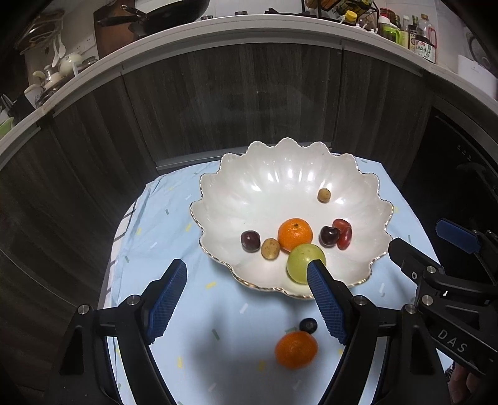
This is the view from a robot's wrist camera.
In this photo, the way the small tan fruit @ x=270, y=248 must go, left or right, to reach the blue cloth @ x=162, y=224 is left.
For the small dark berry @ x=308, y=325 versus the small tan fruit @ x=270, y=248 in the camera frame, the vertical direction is down.
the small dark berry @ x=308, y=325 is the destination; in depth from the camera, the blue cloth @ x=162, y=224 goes closer
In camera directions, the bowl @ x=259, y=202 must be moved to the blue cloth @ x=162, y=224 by 0.171 meters to the left, 0.038 meters down and 0.015 meters back.
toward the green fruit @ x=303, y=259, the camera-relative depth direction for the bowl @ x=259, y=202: closer
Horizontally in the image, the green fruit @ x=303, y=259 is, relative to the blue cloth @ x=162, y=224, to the right.
